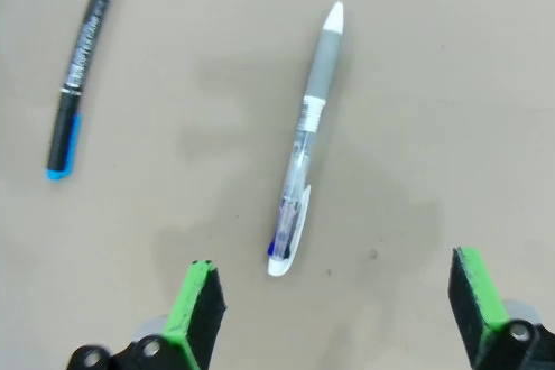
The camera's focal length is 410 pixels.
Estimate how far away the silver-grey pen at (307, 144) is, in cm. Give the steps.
Physical span ≈ 14.8 cm
Endpoints: (277, 275), (340, 1)
Span in pixels = √((340 - 277)² + (275 - 1)²) = 281 px
Distance from the camera = focal length × physical span / span in pixels = 410 × 14.8 / 281 = 21.6 cm
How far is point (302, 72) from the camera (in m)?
0.203
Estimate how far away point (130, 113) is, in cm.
19.0
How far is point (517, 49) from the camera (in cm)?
22.3
